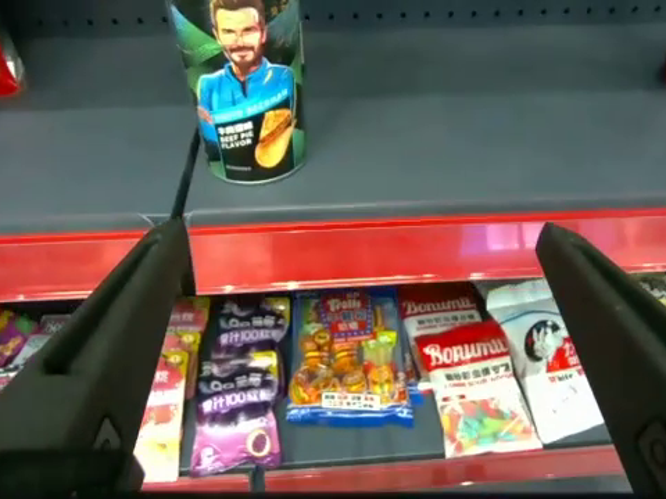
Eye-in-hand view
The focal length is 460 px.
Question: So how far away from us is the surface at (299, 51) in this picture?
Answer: 25.0 cm

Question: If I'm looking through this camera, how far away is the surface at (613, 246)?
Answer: 27.4 cm

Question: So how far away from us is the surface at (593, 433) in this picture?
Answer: 58.5 cm

